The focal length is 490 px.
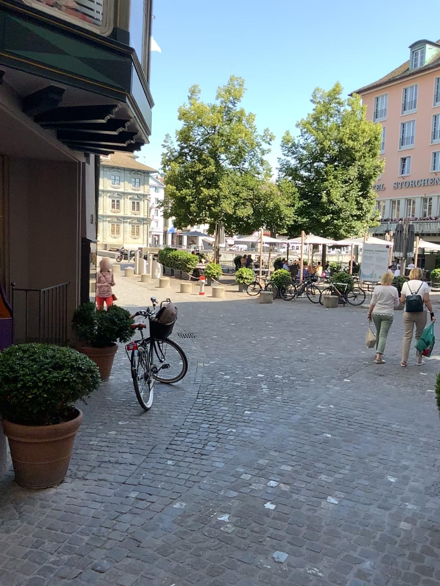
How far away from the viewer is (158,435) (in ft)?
15.2

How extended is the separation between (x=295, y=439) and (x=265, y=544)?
5.87 feet

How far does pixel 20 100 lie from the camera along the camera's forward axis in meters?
4.24

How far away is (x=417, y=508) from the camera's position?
11.1 ft

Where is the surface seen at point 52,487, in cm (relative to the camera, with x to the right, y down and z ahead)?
(-120, 140, 349)

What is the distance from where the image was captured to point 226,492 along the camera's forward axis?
3529 mm

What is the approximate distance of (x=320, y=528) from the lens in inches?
121

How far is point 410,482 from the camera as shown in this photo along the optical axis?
3.77 metres

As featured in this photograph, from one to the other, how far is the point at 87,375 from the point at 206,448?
1.37 m

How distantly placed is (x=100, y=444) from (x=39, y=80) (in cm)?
310

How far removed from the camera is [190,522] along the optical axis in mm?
3102

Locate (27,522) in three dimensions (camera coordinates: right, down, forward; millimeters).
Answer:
(-1207, 1441, 3049)

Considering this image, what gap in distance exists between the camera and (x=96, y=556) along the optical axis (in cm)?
271

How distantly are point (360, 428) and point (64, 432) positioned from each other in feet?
9.76

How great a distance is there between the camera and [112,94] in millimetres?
4320

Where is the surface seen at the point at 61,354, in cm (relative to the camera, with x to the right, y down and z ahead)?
(-117, 47, 359)
